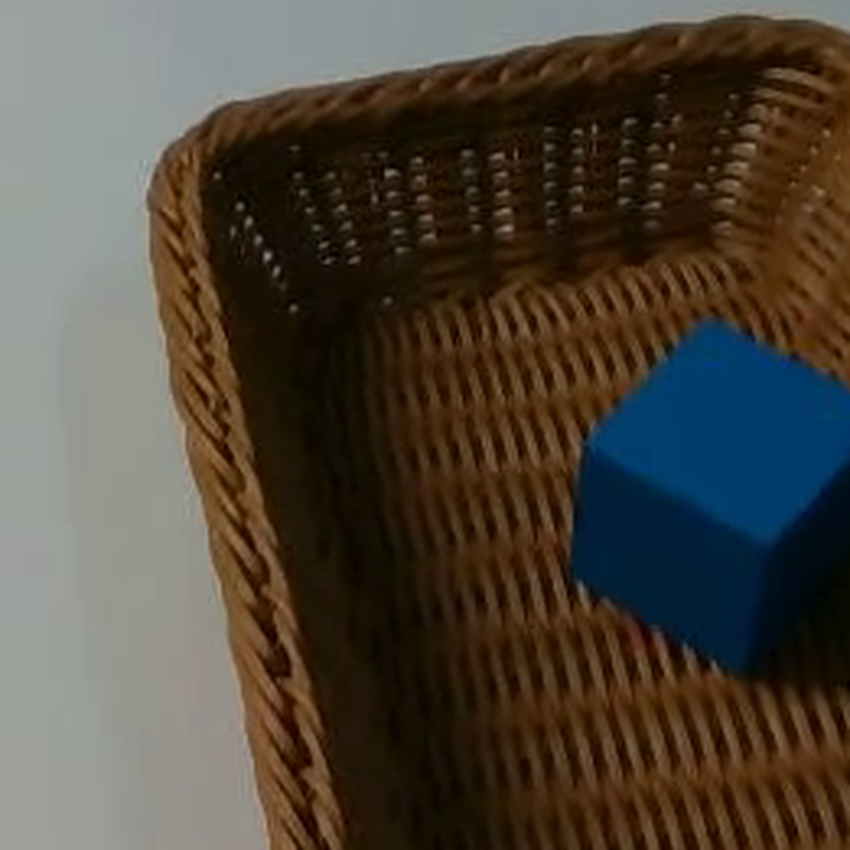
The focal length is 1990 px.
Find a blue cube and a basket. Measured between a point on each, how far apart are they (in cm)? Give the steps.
Blue cube: at (734, 493), depth ≈ 43.5 cm
Basket: at (226, 473), depth ≈ 45.2 cm
Gap in the image plane ≈ 11.0 cm
Depth gap = 45.2 - 43.5 = 1.7 cm
Straight-line distance = √(gap in the image plane² + depth gap²) = √(11.0² + 1.7²) = 11.1 cm
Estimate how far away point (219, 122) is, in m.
0.529
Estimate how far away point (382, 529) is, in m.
0.508
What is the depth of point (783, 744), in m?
0.455
